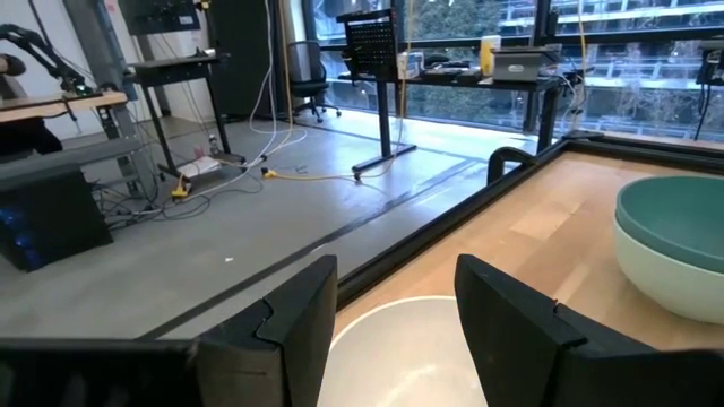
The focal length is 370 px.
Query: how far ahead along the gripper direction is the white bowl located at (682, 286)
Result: 0.158 metres
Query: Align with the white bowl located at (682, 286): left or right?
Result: right
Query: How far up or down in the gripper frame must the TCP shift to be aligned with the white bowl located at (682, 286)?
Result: down by 0.105 metres
